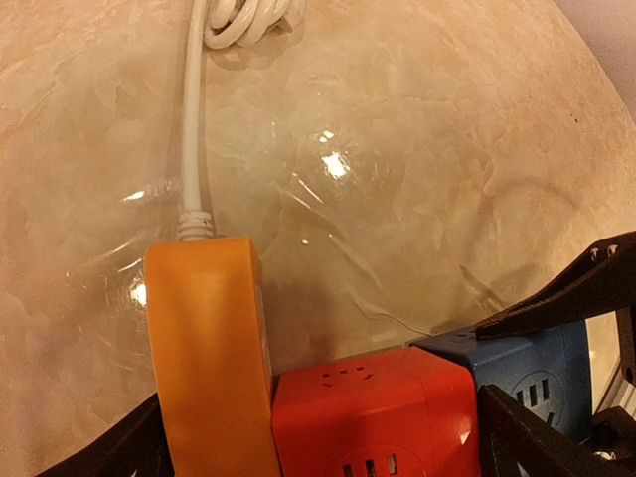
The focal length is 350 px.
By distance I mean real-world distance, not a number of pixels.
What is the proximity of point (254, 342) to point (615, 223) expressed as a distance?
1.128 ft

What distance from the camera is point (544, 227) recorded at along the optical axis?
21.0cm

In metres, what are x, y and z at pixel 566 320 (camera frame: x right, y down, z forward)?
(0.081, 0.027, 0.093)

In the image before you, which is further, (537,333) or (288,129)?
(288,129)

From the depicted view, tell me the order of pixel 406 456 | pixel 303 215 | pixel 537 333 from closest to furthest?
pixel 406 456, pixel 537 333, pixel 303 215

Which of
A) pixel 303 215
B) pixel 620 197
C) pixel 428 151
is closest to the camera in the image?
pixel 303 215

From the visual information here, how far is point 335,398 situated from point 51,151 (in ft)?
0.526

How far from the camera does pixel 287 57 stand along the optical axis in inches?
6.86

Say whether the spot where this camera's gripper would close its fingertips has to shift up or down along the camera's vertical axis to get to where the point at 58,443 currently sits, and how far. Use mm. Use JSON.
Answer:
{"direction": "down", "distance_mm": 39}

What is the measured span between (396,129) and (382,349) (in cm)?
11.6

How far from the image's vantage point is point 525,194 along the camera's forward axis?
209 millimetres

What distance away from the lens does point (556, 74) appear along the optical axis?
0.268 meters

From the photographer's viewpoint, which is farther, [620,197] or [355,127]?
[620,197]

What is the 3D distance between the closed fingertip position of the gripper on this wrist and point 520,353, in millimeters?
68

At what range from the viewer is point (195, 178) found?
0.137 metres

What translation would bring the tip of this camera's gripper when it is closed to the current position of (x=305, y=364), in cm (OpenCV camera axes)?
(-0.7, 0.3, 5.2)

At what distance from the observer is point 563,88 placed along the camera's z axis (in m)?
0.266

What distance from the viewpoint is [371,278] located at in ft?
0.535

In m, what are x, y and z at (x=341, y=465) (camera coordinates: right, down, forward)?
(0.006, 0.062, 0.082)

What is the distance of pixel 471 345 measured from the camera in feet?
0.367

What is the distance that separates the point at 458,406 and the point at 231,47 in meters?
0.191

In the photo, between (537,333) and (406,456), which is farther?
(537,333)

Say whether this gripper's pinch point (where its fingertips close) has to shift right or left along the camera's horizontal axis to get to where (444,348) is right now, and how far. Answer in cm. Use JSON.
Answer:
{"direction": "right", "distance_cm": 4.5}

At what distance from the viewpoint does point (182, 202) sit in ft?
0.469

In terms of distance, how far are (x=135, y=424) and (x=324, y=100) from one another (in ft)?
0.542

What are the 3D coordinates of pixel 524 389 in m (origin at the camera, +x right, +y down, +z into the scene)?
(0.070, 0.051, 0.098)

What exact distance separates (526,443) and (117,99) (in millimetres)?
203
